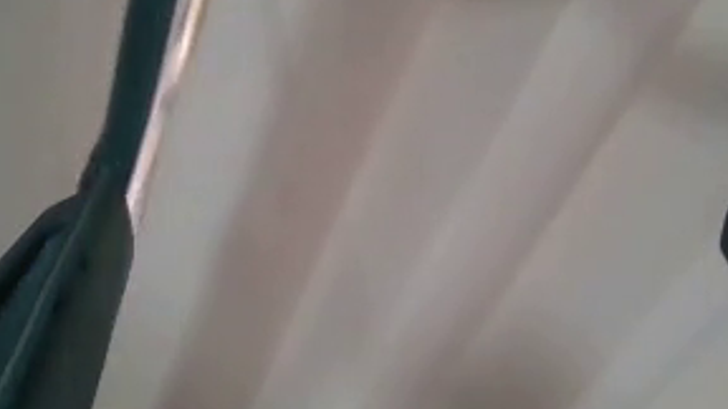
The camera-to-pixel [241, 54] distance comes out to 54.0 cm.
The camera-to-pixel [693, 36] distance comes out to 46.5 cm.
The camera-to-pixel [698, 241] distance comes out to 55.0 cm.
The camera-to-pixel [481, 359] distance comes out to 66.2 cm.
